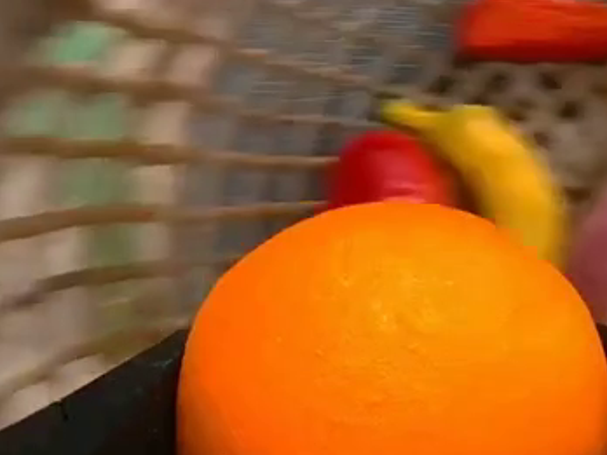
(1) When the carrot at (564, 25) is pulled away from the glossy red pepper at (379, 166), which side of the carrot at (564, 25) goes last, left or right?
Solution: left
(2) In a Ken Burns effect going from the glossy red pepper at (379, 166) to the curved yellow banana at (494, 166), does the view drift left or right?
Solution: right
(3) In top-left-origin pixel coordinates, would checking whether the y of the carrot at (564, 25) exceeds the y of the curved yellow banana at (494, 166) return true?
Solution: no
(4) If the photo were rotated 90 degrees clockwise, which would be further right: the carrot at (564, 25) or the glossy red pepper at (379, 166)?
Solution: the carrot
